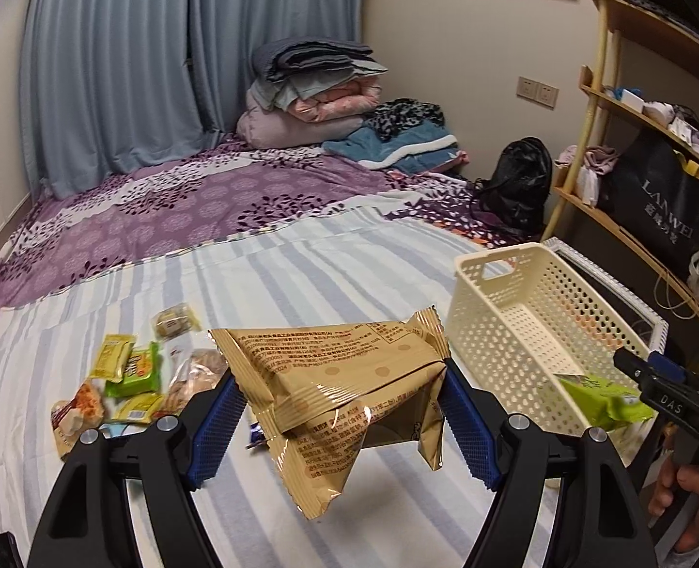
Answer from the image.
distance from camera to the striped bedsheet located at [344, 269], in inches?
19.0in
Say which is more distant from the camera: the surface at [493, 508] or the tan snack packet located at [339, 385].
The tan snack packet located at [339, 385]
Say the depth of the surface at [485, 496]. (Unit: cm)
20.4cm
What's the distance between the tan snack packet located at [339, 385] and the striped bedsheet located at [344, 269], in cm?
39.4cm
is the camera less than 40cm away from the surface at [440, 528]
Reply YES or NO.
YES
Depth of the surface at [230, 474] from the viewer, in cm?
21.8cm
